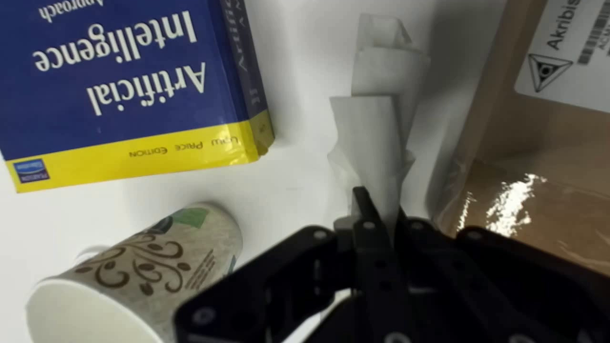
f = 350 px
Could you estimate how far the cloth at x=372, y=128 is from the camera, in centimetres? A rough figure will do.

Close to 15 centimetres.

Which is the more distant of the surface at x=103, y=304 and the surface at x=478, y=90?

The surface at x=478, y=90 is more distant.

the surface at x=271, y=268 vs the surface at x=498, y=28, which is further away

The farther one is the surface at x=498, y=28.

